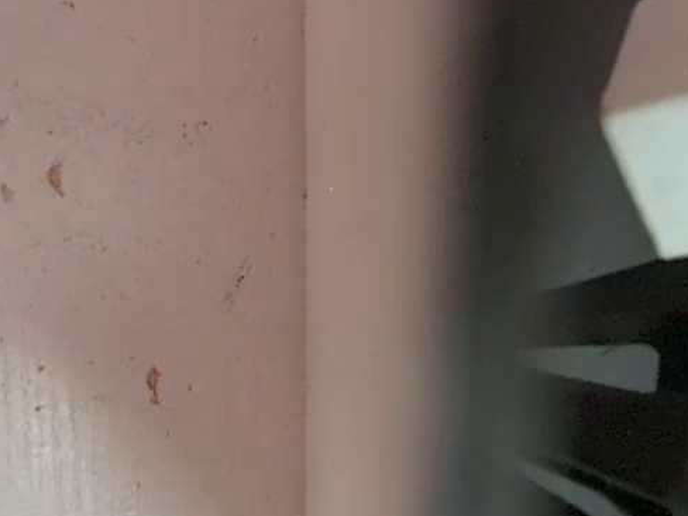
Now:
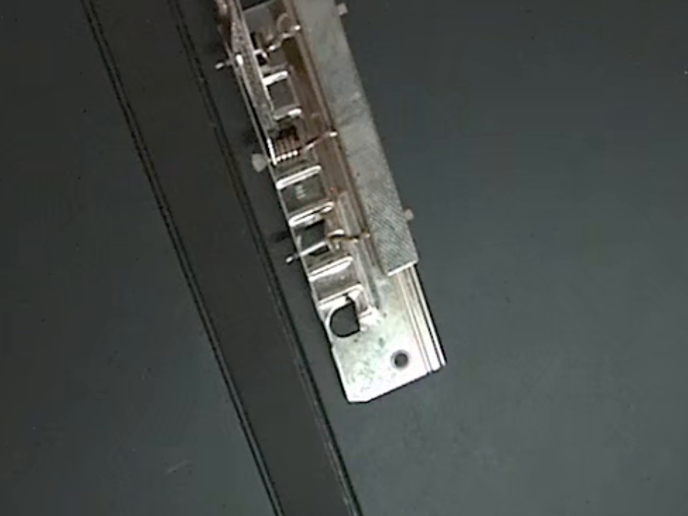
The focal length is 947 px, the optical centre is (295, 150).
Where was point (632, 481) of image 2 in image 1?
hidden
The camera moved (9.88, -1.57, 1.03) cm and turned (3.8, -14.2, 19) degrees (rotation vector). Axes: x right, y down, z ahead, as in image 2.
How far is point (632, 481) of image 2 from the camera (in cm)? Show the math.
In image 1: hidden, so can't triangulate
Depth ≈ 26.9 cm
